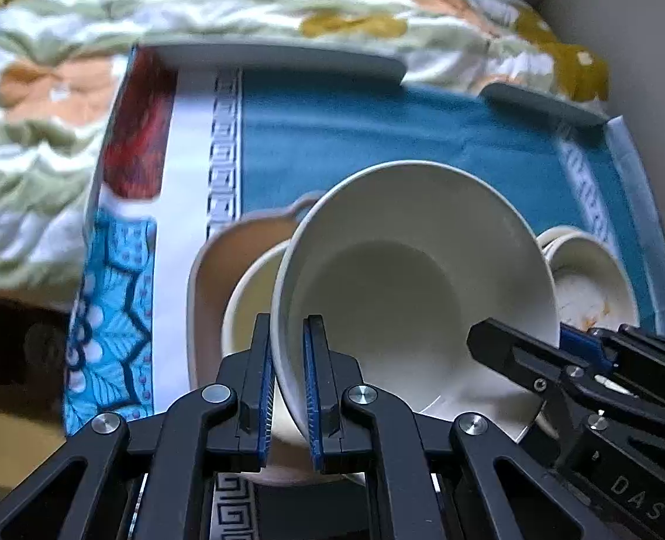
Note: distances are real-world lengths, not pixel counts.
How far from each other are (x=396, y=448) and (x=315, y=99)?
0.34m

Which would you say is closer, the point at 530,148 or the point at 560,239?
the point at 560,239

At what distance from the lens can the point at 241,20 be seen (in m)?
0.60

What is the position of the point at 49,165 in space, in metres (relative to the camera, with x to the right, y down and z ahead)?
(-0.436, -0.154, 0.413)

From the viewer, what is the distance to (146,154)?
0.878ft

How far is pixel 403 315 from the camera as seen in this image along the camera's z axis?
0.15 m

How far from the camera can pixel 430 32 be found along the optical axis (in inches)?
25.74

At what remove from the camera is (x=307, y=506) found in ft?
0.71

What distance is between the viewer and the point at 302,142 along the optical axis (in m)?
0.31

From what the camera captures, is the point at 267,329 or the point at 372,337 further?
the point at 372,337

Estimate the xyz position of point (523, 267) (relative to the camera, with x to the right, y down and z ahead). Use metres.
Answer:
(0.083, 0.001, 0.141)

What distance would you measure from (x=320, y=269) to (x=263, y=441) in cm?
7.7

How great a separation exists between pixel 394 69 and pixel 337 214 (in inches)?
12.10

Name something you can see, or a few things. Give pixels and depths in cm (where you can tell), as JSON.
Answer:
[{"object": "smaller cream bowl", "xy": [252, 297]}, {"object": "large cream ceramic bowl", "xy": [414, 279], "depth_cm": 15.2}, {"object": "blue tablecloth", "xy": [383, 133], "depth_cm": 33.4}, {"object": "tan handled dish", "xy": [211, 274], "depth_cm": 19.6}]

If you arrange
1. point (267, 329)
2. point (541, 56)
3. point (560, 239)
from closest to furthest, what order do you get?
point (267, 329)
point (560, 239)
point (541, 56)

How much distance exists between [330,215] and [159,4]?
0.80 meters

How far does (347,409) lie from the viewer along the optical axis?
0.08 metres

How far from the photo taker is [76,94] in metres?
0.49
